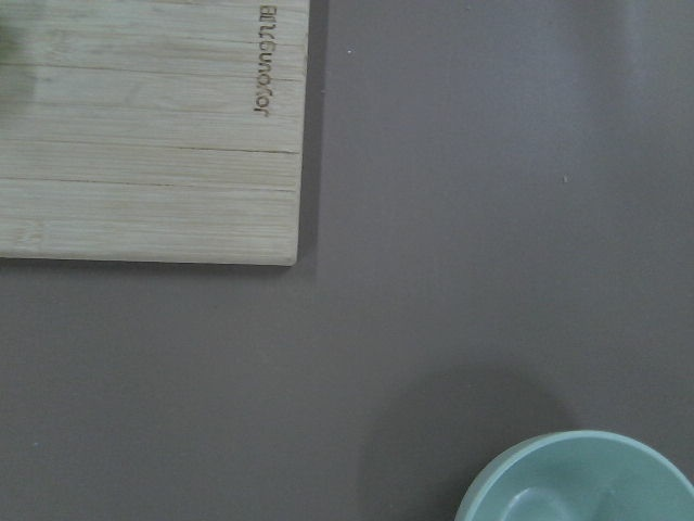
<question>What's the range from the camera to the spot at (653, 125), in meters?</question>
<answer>0.334 m</answer>
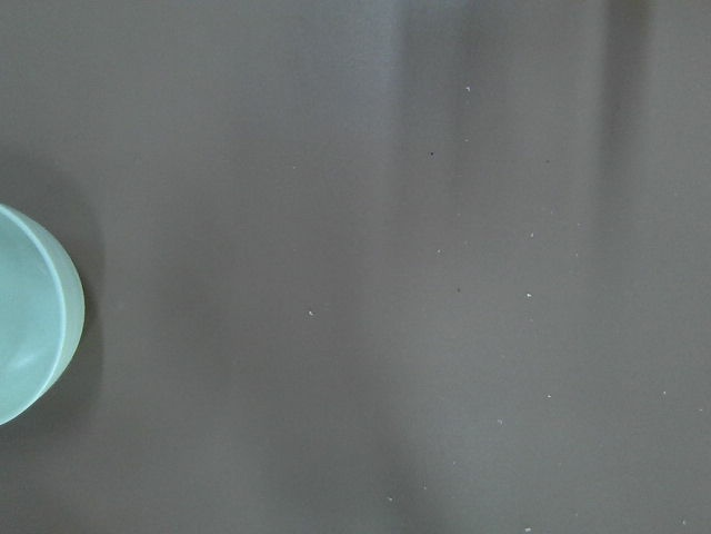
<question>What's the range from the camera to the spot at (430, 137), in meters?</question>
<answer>0.314 m</answer>
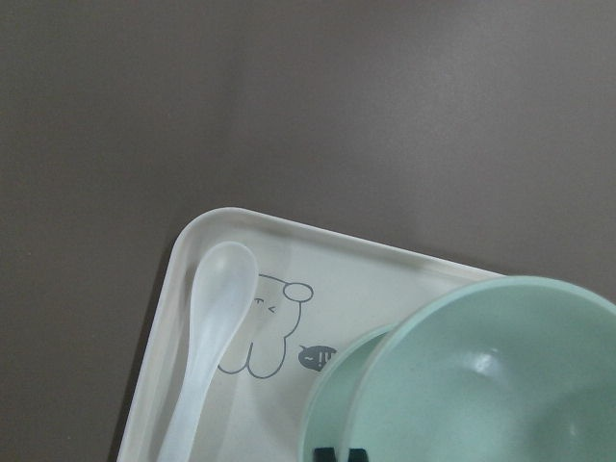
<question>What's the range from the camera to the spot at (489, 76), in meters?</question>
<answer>0.319 m</answer>
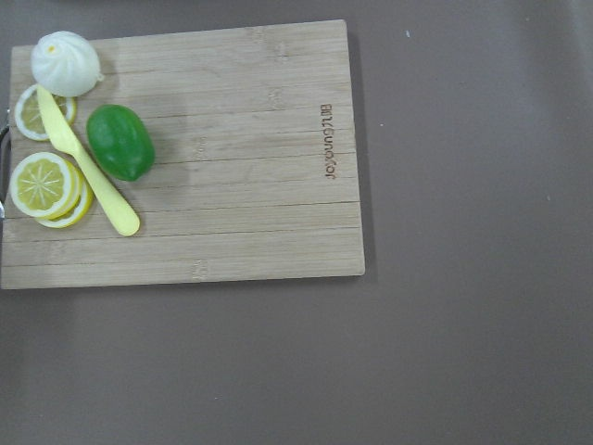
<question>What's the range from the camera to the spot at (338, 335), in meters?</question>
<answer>0.379 m</answer>
